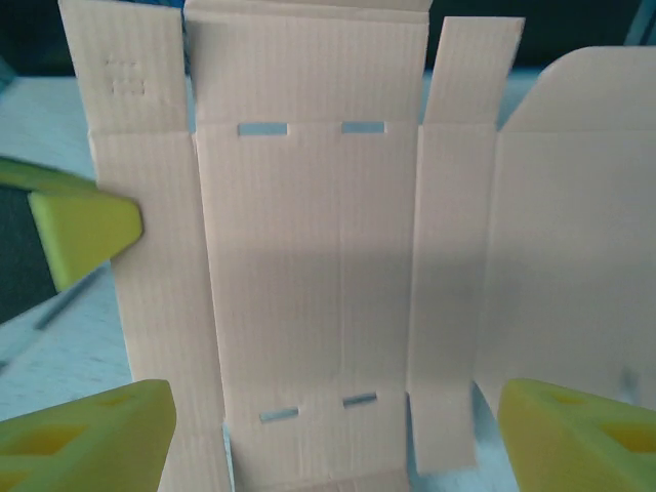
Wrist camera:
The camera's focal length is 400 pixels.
Question: How far off is the surface at 407,132 from whoever took this picture?
Answer: Around 7.0 inches.

Question: How far off is the surface at 322,271 from whoever took this picture?
Answer: Around 7.3 inches.

Question: How far off is the surface at 415,217 from whoever took this picture?
Answer: Around 7.5 inches.

Question: How far off is the surface at 489,233 from whoever took this picture?
Answer: Around 7.9 inches.

Question: How far off is the surface at 227,236 from whoever took this picture?
Answer: Around 6.7 inches.

Question: How far off is the surface at 355,295 from whoever took this picture?
Answer: Around 7.6 inches.

